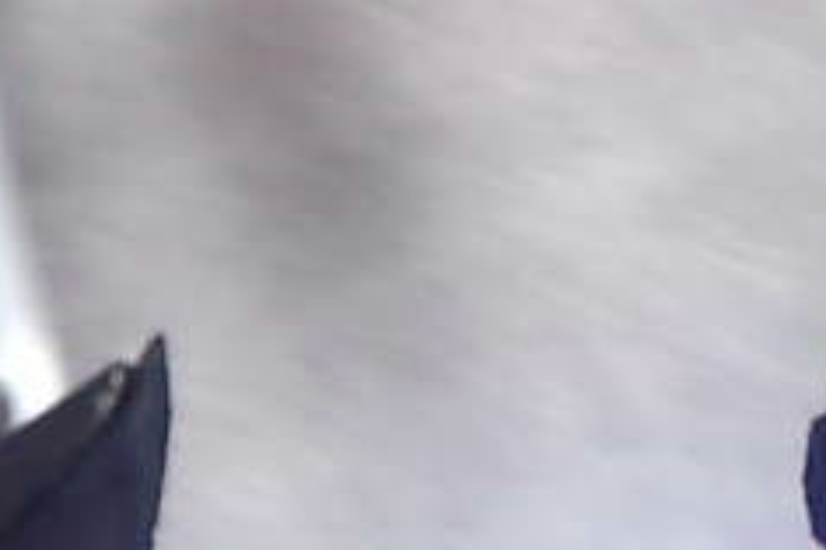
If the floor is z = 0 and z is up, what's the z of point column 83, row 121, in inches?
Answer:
About 0.0 in
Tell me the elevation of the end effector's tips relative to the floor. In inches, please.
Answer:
About 3.5 in
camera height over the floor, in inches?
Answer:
About 8.4 in
